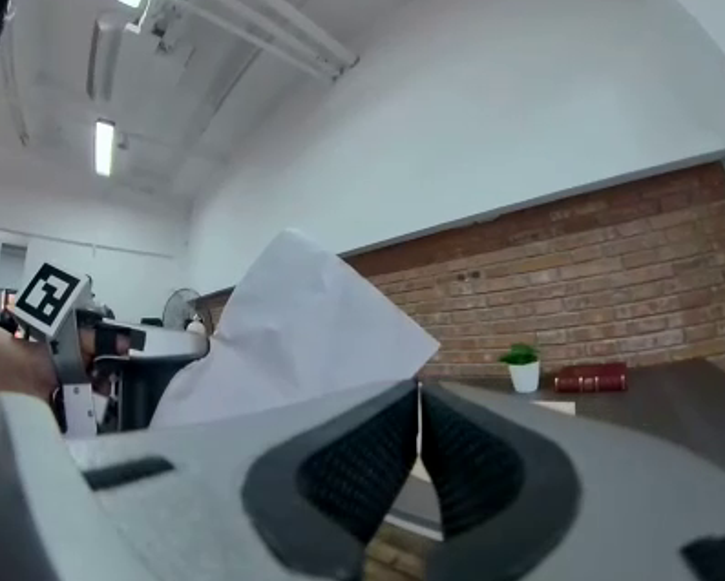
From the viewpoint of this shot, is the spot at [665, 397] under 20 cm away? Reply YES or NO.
NO
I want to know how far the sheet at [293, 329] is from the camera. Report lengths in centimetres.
28.5 cm
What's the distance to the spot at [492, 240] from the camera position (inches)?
42.8 in
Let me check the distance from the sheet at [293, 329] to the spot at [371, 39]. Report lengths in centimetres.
217.8 cm
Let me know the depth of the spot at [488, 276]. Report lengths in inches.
43.4 in
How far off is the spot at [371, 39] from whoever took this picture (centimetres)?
151.3 cm
